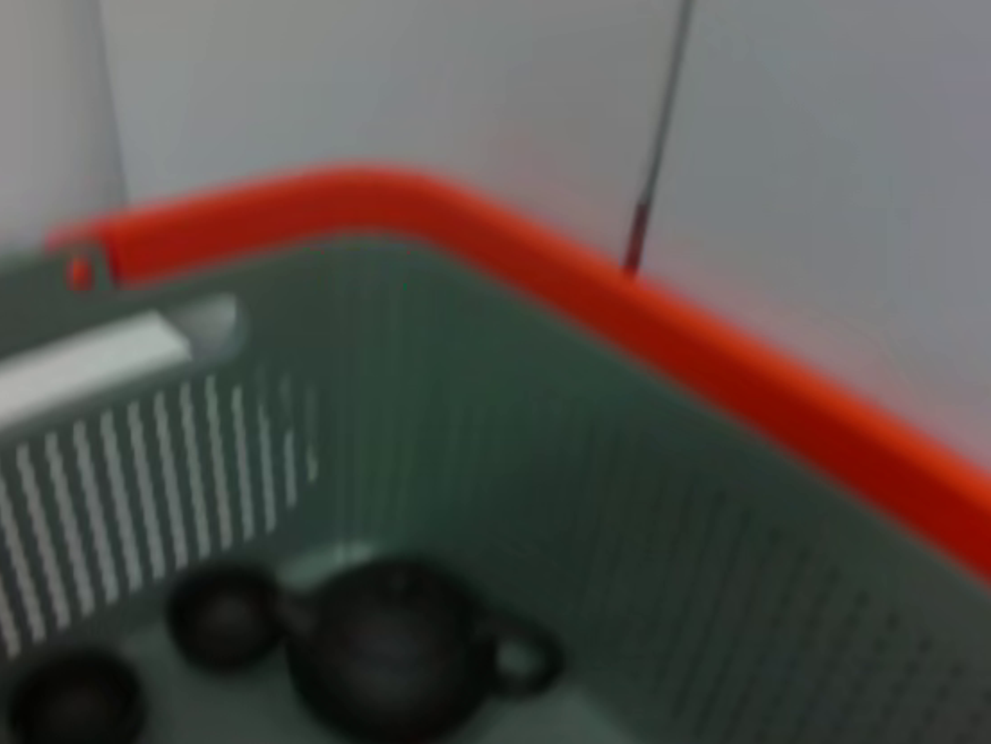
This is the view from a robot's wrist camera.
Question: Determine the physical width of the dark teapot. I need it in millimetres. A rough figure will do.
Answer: roughly 80 mm

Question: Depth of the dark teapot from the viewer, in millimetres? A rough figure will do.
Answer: roughly 408 mm

